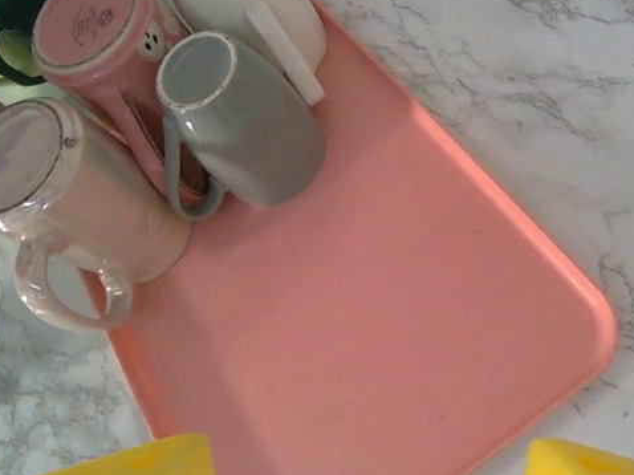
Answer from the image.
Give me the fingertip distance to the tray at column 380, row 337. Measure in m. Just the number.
0.227
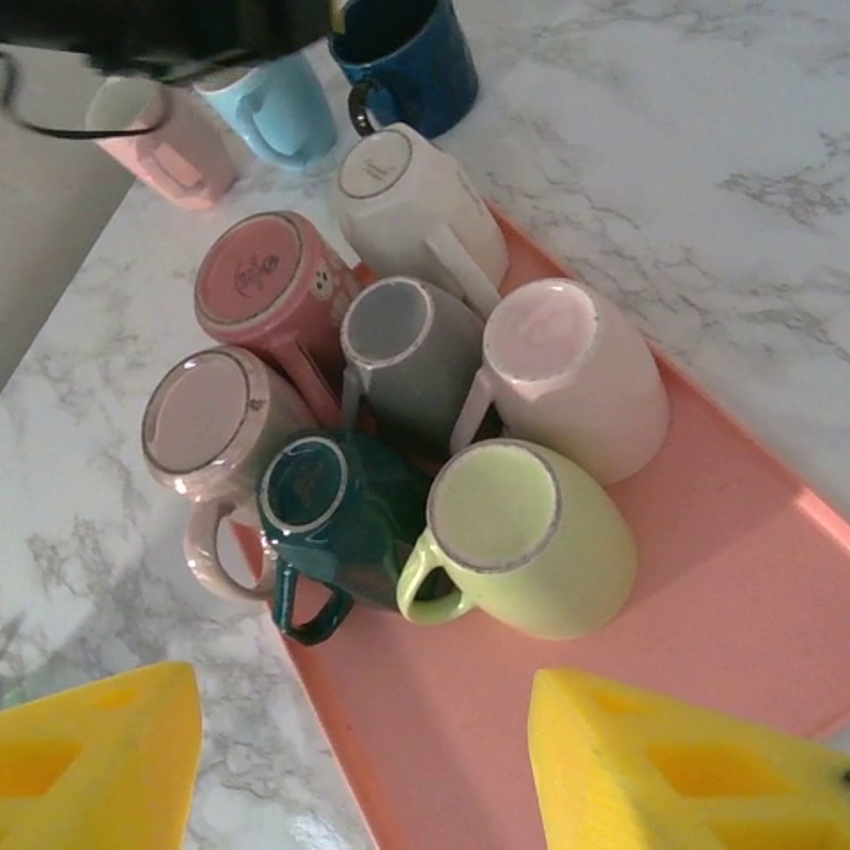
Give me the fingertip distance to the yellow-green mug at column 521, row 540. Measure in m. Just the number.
0.191
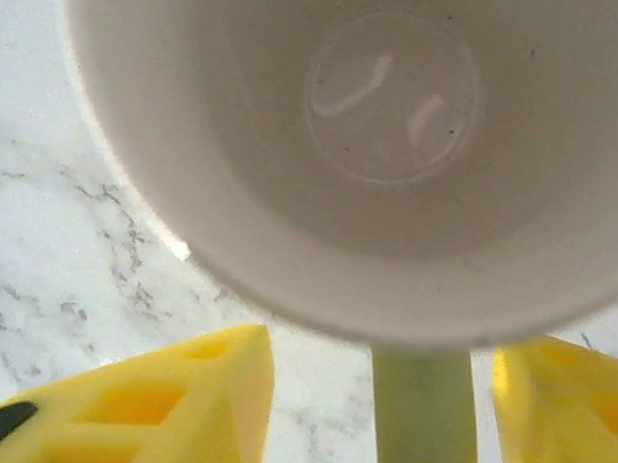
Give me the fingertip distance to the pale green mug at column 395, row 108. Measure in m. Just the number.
0.068
